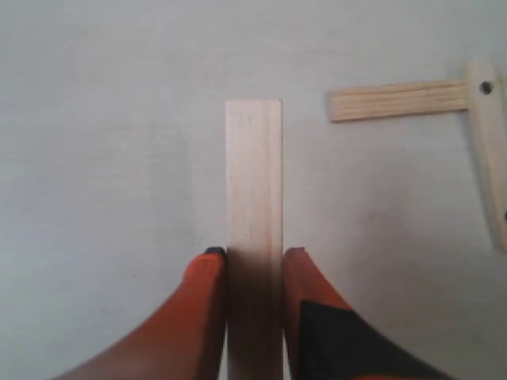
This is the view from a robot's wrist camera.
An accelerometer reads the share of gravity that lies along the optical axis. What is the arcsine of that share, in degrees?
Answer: 79
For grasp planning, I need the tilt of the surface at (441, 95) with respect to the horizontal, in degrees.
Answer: 6
